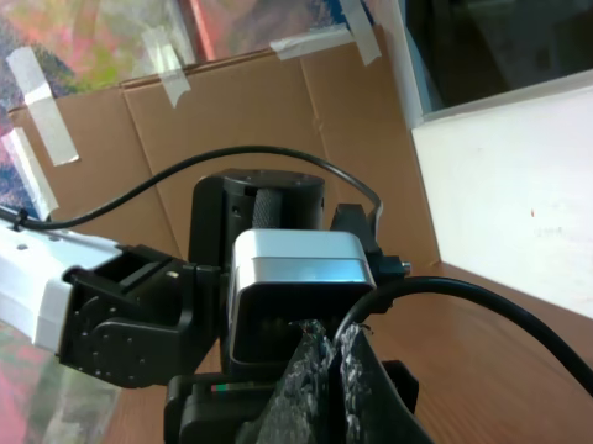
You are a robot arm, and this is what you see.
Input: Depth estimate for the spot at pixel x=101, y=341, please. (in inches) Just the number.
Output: 8.6
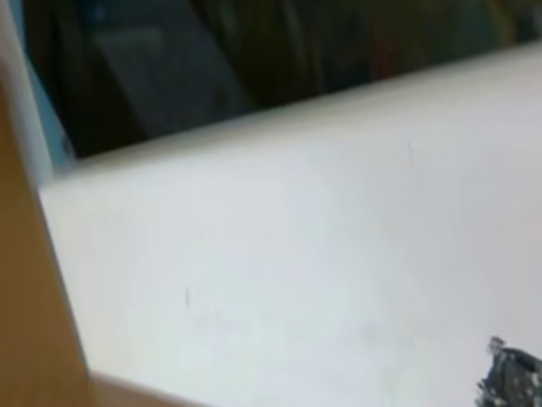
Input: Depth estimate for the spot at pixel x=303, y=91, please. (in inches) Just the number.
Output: 59.6
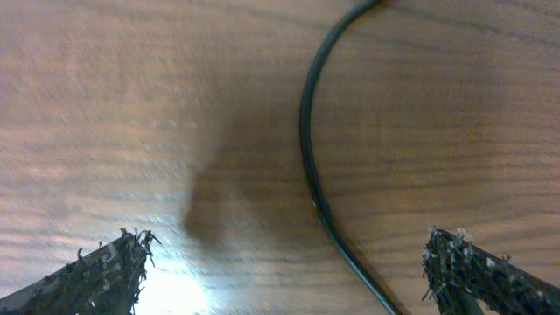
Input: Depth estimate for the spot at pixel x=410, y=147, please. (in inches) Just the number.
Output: 5.0
